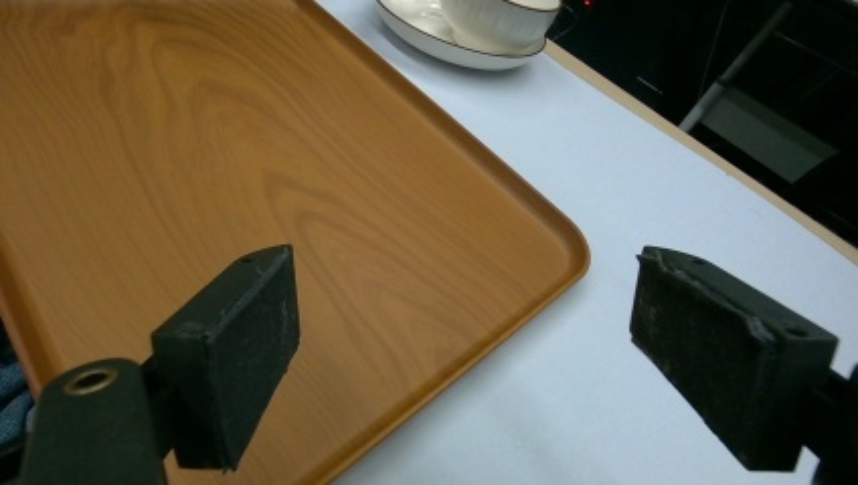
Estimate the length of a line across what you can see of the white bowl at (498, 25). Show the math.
True size: about 8.7 cm
Edges: (452, 26), (549, 26)
Apparent size = 549 - 452 = 97 px
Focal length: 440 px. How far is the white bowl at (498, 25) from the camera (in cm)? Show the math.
Depth = focal length * true size / apparent size = 440 * 8.7 / 97 = 39.5 cm
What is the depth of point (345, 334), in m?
0.200
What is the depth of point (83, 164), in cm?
22.3
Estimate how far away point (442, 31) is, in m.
0.445
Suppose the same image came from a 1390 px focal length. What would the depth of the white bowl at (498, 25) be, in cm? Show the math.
Depth = focal length * true size / apparent size = 1390 * 8.7 / 97 = 124.7 cm
